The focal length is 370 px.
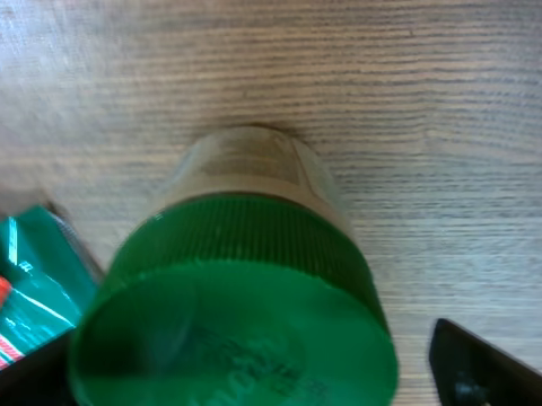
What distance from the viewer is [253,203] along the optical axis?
7.2cm

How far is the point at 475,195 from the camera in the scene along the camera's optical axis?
0.148m

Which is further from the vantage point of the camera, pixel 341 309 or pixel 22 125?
pixel 22 125

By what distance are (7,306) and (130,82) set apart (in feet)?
0.360

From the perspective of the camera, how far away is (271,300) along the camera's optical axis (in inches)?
2.44

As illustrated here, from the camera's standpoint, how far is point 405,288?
0.553 ft

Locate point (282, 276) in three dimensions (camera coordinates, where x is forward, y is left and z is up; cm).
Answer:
(6.0, -0.2, -1.2)

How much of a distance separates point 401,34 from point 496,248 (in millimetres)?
101

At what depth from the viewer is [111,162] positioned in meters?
0.140

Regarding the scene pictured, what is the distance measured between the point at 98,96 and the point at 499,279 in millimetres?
185

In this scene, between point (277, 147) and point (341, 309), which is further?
point (277, 147)

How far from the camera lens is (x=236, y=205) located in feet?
0.234

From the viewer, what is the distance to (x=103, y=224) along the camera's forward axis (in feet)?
0.501

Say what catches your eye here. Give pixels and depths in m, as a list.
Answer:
- lid (234, 305): 0.062 m

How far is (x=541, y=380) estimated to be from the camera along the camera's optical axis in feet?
0.207

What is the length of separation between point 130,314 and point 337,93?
10.1 centimetres

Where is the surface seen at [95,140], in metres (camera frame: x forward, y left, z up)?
(0.137, 0.066, 0.024)

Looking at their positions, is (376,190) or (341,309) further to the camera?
(376,190)
